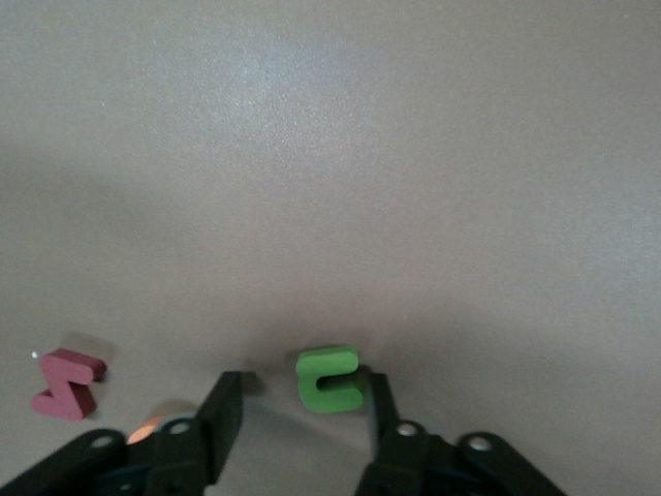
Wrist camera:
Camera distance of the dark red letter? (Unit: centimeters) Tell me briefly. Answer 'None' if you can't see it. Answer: 16 centimetres or so.
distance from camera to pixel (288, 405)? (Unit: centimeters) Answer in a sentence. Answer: It's 16 centimetres away.
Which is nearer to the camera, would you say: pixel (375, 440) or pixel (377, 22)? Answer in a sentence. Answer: It looks like pixel (375, 440) is nearer.
